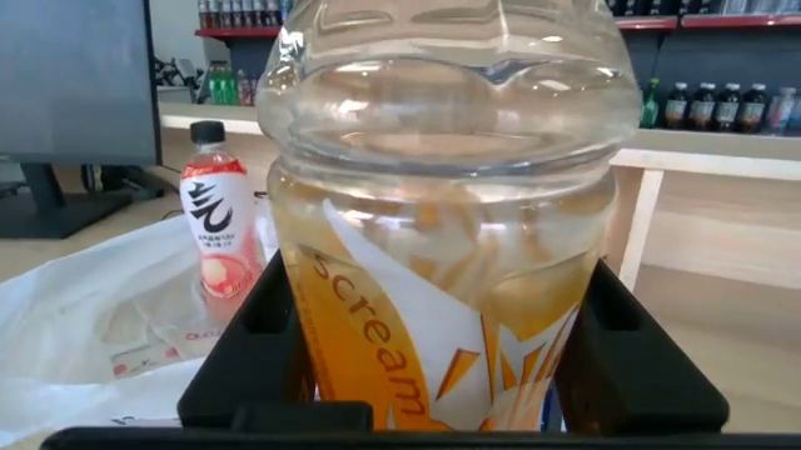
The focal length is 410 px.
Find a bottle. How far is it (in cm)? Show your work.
Position in the image: (215, 186)
Edge pixels: (190, 227), (254, 211)
Span in pixels = sqrt((254 - 190)^2 + (227 - 211)^2) = 66 px
Physical span: about 6.1 cm
Depth = focal length * physical span / span in pixels = 410 * 6.1 / 66 = 37.9 cm
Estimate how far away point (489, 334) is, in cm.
7.2
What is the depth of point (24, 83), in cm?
64.3
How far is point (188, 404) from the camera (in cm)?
6.6
